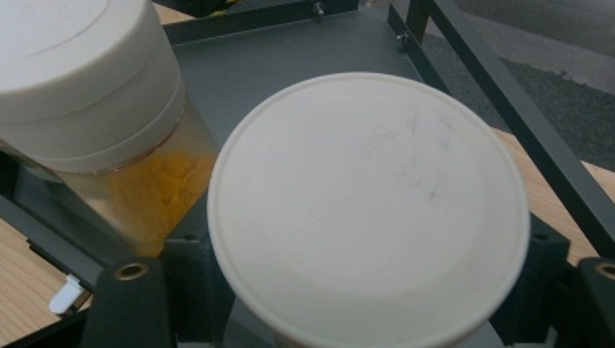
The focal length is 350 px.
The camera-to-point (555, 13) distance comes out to 1.378 m.
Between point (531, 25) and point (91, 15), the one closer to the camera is point (91, 15).
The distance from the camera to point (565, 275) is 0.069 m.
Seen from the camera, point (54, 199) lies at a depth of 0.208 m.
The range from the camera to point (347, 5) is 0.274 m.
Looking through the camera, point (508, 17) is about 1.382 m away.
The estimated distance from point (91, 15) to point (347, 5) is 0.225 m.
